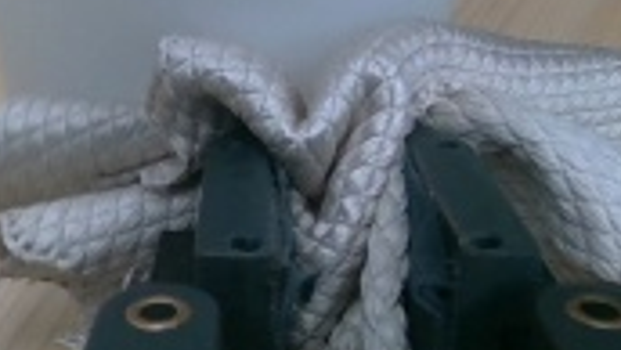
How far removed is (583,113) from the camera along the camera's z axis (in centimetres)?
10.7

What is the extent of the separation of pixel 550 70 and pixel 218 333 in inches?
2.45

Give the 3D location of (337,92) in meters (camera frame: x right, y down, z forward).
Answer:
(0.003, -0.010, 0.096)

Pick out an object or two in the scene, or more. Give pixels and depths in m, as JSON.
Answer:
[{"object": "quilted beige cloth", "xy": [572, 160], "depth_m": 0.095}]

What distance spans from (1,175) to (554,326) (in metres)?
0.074

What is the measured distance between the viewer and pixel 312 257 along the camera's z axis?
0.091m

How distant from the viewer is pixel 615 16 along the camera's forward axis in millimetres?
219

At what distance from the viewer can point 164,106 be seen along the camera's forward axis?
0.321 feet

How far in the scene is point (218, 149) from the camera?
0.095 m

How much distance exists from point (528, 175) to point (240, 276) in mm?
42

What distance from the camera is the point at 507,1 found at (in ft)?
0.705

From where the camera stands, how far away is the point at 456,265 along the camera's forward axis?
0.246 ft

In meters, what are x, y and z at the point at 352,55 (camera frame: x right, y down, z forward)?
(0.005, -0.015, 0.098)

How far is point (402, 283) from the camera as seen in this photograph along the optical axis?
0.087m

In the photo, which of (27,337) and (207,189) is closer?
(207,189)

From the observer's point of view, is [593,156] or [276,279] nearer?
[276,279]

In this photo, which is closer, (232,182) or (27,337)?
(232,182)

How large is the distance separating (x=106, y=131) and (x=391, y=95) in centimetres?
3.7
